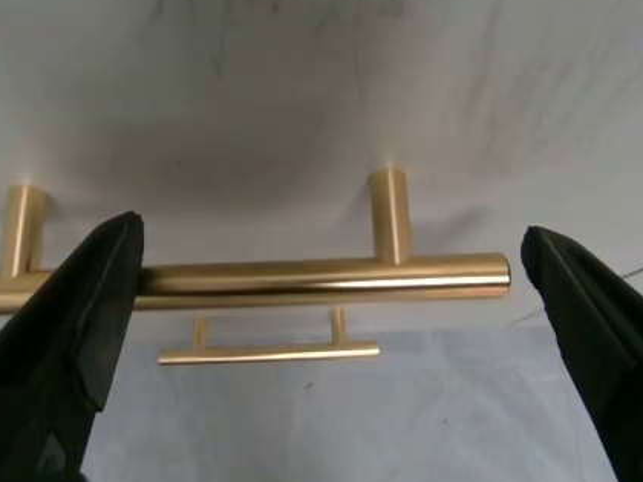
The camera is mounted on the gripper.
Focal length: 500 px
In this picture, how far from the camera is the spot at pixel (149, 383) in metres? Format: JSON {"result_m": 0.495}
In this picture, how far from the camera is the spot at pixel (429, 426) in metres? Format: JSON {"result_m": 0.492}
In this picture, how far from the camera is the spot at pixel (527, 462) in metres? Format: JSON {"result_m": 0.487}
In this picture, how far from the camera is the spot at pixel (267, 416) in metres? Format: JSON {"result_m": 0.489}
In this picture, how far from the camera is the spot at pixel (248, 296) in metres? Format: JSON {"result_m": 0.139}
In this picture, how far from the camera is the spot at pixel (383, 470) in metres? Format: JSON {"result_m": 0.481}
How far back from the lens is the spot at pixel (267, 387) in metres? Format: JSON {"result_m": 0.497}
